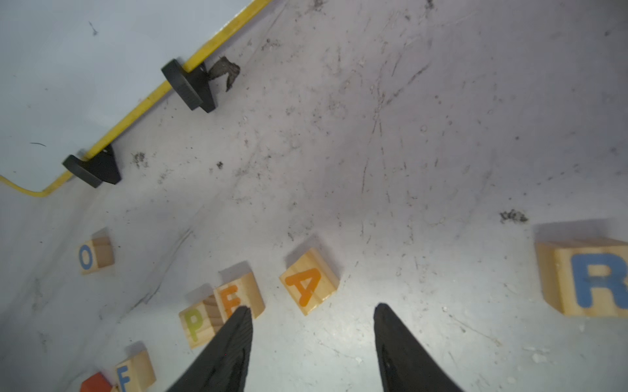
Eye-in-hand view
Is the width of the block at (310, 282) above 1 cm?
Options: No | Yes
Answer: Yes
